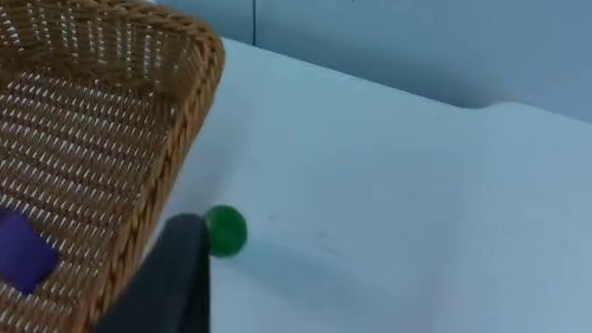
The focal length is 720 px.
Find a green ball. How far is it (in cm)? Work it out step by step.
Location: (225, 222)
Opposite edges: (222, 205), (231, 254)
Size in the image = √((231 - 222)² + (254 - 205)²) = 50 px
Actual size ≈ 4.2 cm
Depth = focal length · actual size / size in the image = 720 · 4.2 / 50 = 60.5 cm
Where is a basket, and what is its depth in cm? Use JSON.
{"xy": [57, 97], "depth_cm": 71.6}
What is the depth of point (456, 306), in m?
0.61
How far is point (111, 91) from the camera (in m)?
0.72
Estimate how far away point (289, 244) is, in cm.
65.1
